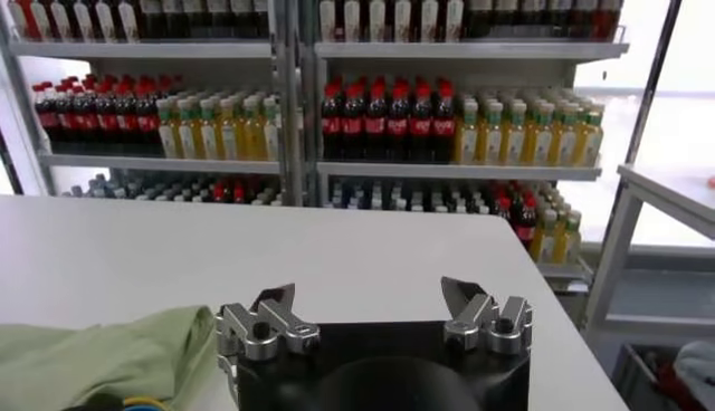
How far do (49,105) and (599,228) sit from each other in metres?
2.15

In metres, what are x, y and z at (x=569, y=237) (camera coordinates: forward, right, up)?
(1.175, 0.670, -0.098)

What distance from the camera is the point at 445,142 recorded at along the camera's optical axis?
3.775 ft

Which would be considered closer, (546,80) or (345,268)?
(345,268)

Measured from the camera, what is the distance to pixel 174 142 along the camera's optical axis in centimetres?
122.1

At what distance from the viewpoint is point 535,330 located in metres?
0.39

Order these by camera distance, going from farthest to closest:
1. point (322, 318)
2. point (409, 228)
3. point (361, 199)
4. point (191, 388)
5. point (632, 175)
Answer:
point (361, 199) → point (632, 175) → point (409, 228) → point (322, 318) → point (191, 388)

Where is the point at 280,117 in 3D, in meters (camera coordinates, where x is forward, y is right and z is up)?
(1.044, -0.230, 0.255)

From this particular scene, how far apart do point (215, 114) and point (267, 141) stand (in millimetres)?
197

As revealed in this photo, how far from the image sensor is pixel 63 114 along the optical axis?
48.02 inches

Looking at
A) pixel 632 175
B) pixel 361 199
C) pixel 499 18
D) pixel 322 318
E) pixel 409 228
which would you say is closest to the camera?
pixel 322 318

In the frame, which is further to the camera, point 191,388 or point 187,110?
point 187,110

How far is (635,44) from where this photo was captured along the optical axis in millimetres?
1307

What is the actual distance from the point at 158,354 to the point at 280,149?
82.2 cm

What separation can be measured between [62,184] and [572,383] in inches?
100.30

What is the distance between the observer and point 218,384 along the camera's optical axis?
1.081ft

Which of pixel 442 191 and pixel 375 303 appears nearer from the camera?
pixel 375 303

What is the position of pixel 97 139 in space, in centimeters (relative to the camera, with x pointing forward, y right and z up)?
(125.1, -91.0, 23.5)

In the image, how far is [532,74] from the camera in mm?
1355

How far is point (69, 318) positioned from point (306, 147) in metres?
0.83

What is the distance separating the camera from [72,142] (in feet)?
4.15

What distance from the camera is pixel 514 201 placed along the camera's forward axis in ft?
3.93

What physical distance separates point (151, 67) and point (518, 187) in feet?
4.85
